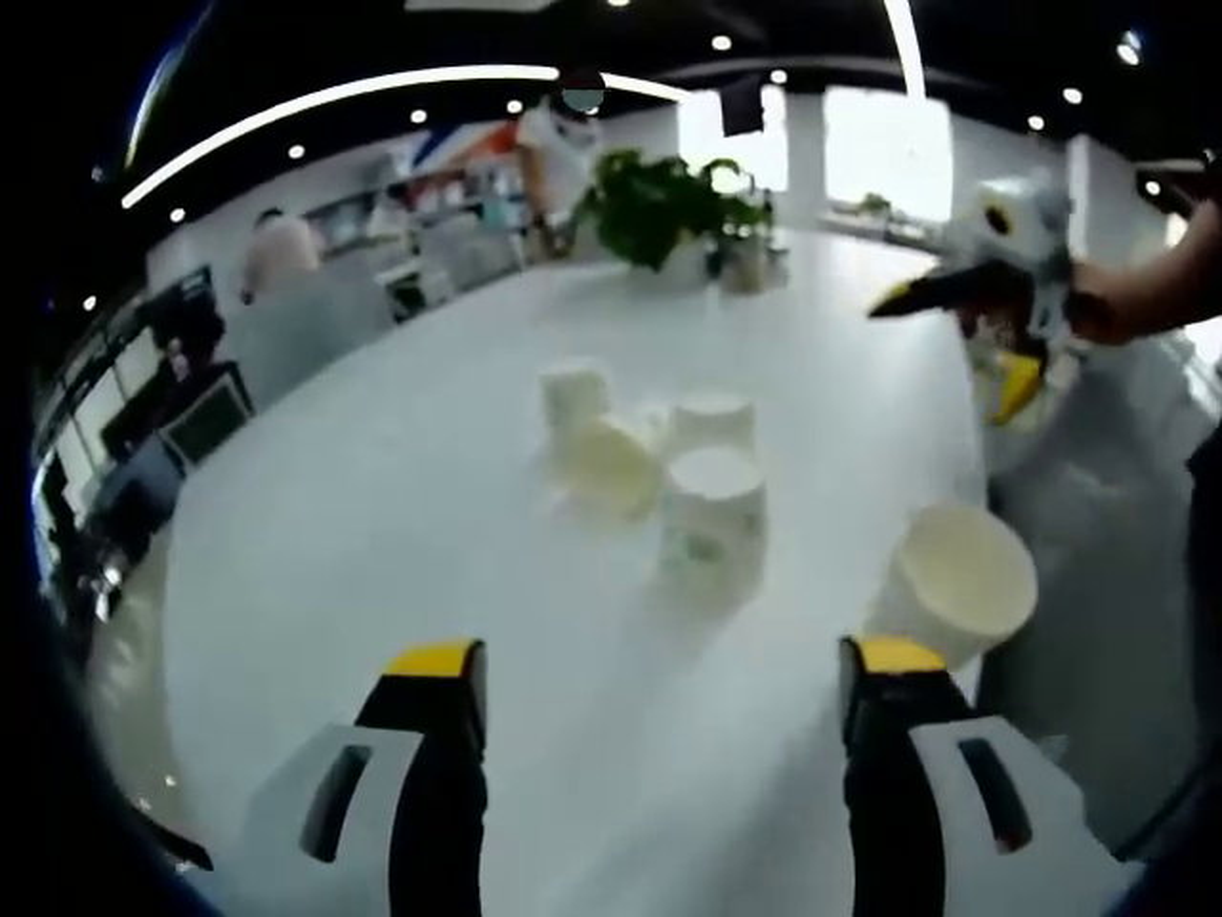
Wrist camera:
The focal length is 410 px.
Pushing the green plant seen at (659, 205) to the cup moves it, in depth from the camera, closer
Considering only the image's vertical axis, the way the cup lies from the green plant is down.
